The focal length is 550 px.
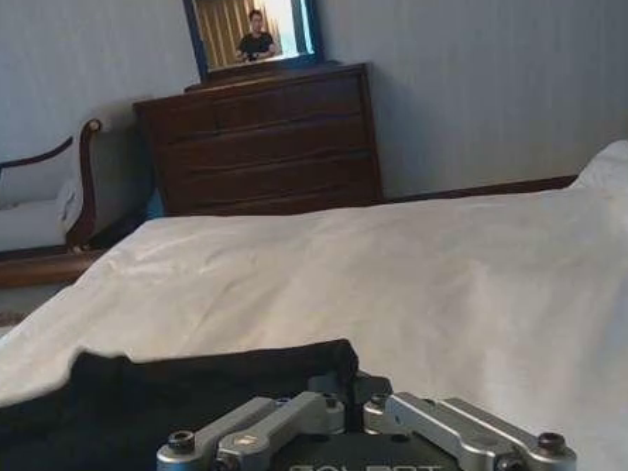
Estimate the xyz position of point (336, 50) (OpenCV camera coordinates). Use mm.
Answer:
(122, -997, 3011)

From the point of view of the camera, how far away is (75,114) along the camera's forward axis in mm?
3283

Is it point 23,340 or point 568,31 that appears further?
point 568,31

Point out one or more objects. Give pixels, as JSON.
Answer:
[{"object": "black fabric", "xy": [31, 468]}]

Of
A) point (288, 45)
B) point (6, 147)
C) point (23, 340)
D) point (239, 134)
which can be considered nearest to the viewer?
point (23, 340)

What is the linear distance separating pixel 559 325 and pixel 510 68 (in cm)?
263.4

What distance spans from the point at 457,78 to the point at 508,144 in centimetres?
46.2

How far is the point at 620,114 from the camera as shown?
2933 millimetres

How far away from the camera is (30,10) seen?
10.284 feet

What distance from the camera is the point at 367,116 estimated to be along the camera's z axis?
2.630 m

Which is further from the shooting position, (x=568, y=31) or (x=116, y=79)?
(x=116, y=79)

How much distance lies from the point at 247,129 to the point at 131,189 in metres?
0.762

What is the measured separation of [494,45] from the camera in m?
2.908

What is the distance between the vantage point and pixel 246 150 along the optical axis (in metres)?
2.751

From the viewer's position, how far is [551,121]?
2.992 metres

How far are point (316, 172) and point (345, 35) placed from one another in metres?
0.805

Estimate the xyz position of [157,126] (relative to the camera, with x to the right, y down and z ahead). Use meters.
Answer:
(-0.774, -0.540, 2.764)

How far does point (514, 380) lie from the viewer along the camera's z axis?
540mm
